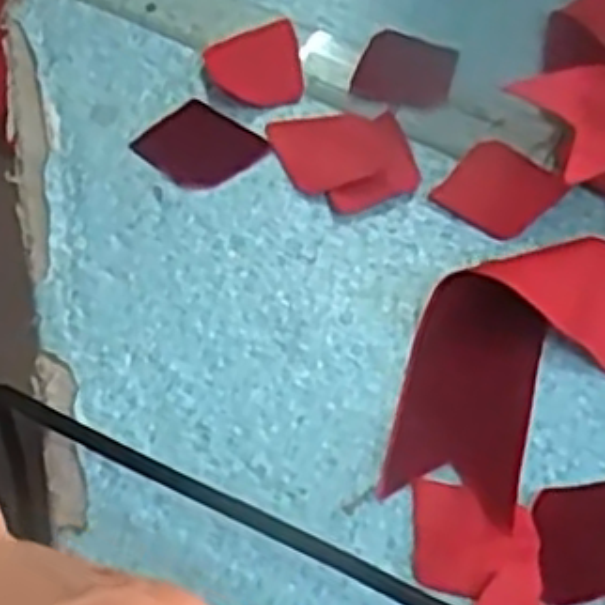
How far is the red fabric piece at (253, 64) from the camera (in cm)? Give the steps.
Edges: (202, 65), (302, 65)
True size ≈ 3.6 cm
Size in the image = 302 − 202 = 100 px
Focal length ≈ 1120 px
Depth = focal length × true size / size in the image = 1120 × 3.6 / 100 = 40.3 cm
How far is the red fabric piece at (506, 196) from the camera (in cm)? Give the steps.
Edges: (429, 199), (567, 187)
True size ≈ 4.7 cm
Size in the image = √((567 − 429)² + (199 − 187)²) = 139 px
Depth = focal length × true size / size in the image = 1120 × 4.7 / 139 = 37.9 cm
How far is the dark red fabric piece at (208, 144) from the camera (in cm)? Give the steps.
Edges: (130, 144), (269, 152)
True size ≈ 4.7 cm
Size in the image = √((269 − 130)² + (152 − 144)²) = 139 px
Depth = focal length × true size / size in the image = 1120 × 4.7 / 139 = 37.9 cm
